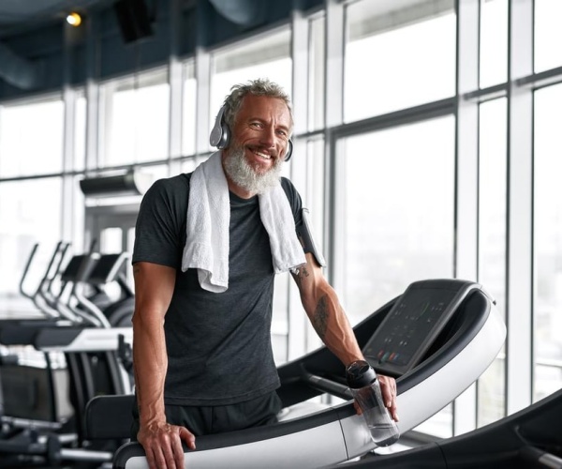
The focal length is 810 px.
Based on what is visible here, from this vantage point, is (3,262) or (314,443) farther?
(3,262)

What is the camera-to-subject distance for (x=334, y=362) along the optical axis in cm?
252

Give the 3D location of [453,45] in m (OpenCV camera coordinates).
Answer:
(1.10, -1.21, 5.15)

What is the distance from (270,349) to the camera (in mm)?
2076

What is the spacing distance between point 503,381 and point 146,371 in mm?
3119

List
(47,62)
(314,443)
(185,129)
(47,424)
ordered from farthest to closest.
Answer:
(47,62) → (185,129) → (47,424) → (314,443)

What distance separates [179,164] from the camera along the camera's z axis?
309 inches

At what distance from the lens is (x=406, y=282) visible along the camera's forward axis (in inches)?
221

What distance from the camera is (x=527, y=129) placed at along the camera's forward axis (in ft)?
14.5

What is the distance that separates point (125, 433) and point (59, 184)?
24.0ft

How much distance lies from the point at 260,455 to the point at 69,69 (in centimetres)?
819

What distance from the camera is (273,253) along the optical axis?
2.00m

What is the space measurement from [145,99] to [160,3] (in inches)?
39.6

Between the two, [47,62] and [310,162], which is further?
[47,62]

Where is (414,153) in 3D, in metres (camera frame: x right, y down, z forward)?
(0.92, -0.56, 5.55)

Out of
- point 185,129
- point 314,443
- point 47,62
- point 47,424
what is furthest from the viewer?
point 47,62

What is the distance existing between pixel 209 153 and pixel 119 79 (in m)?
2.04

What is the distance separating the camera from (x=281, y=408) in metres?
2.14

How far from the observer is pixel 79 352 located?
5.15m

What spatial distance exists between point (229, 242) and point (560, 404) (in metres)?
0.84

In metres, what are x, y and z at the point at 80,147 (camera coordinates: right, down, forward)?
(-2.29, -0.99, 9.18)

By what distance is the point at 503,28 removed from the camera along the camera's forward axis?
467 centimetres

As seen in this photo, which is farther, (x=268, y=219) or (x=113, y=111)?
(x=113, y=111)
